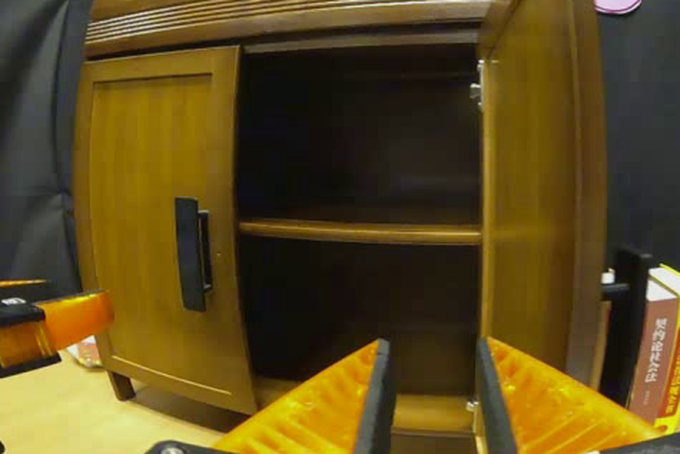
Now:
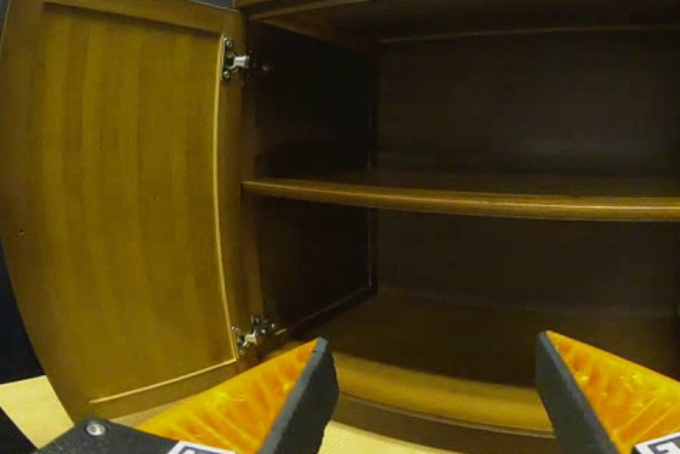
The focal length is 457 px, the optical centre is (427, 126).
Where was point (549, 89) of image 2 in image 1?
[361, 124]
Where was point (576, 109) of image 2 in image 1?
[385, 142]
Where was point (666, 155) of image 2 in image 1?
[471, 181]
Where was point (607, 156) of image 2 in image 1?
[415, 183]
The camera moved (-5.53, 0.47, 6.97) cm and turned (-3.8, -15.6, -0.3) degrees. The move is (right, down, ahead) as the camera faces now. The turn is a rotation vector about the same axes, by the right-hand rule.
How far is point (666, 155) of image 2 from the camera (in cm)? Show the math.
In image 1: (471, 181)
Lens distortion: too large to triangulate
Depth by eye ≈ 42.6 cm
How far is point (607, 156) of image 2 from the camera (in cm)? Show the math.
In image 1: (415, 183)
Lens distortion: too large to triangulate
Depth by eye ≈ 43.7 cm
